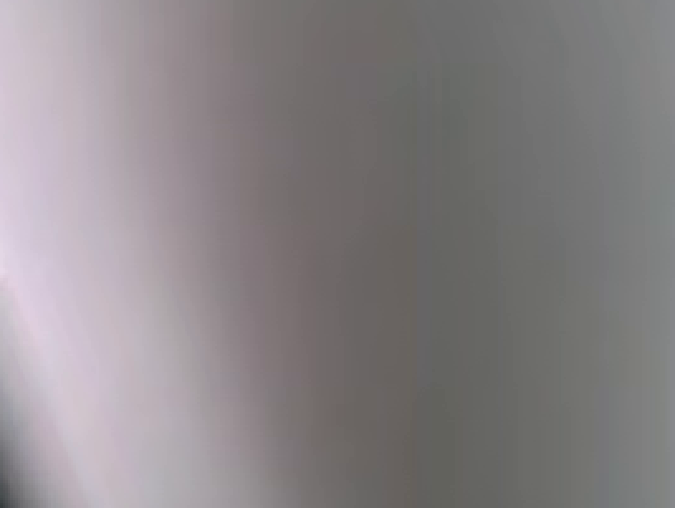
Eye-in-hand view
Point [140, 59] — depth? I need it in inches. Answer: 3in
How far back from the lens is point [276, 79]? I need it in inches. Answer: 3in
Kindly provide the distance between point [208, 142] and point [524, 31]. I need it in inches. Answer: 1in
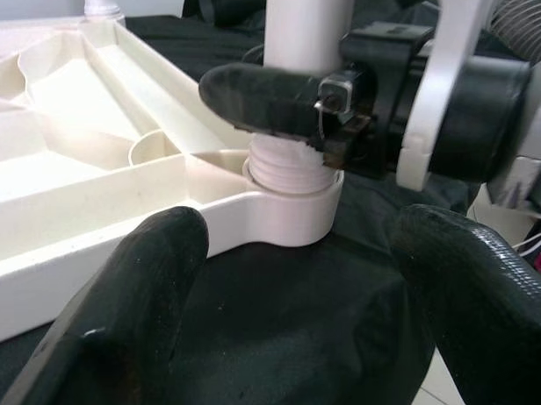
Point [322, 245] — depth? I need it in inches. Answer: 8in
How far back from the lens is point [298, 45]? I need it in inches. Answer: 6in
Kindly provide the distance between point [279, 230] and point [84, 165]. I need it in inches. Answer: 6in
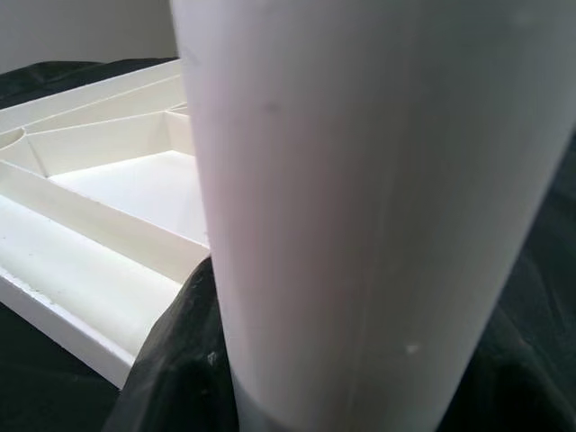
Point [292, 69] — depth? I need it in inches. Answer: 2in
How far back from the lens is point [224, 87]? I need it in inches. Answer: 2in
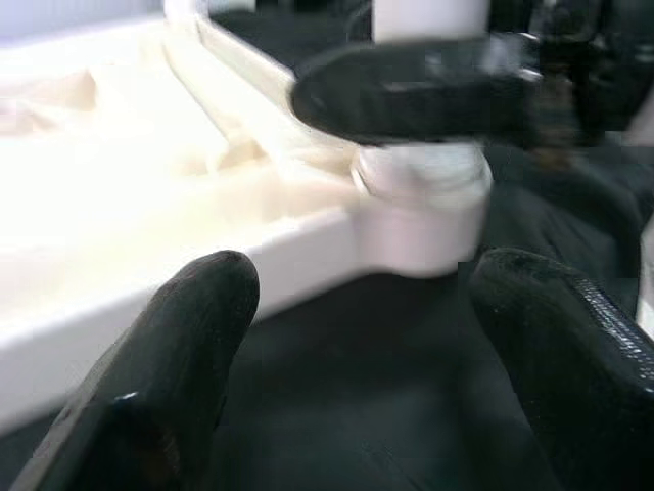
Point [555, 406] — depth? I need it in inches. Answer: 3in
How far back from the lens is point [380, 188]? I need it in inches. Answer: 6in
